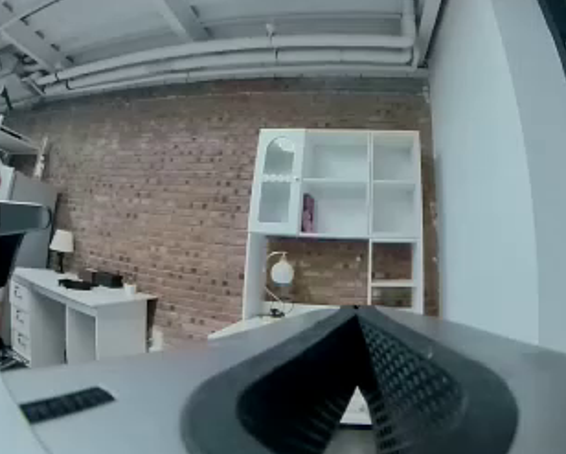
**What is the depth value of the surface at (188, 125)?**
roughly 7.5 ft

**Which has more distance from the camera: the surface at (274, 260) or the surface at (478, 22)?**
the surface at (274, 260)

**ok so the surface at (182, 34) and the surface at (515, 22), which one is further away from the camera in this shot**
the surface at (182, 34)

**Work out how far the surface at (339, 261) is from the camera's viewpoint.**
roughly 6.1 ft

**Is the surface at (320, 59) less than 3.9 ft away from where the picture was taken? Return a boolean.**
false

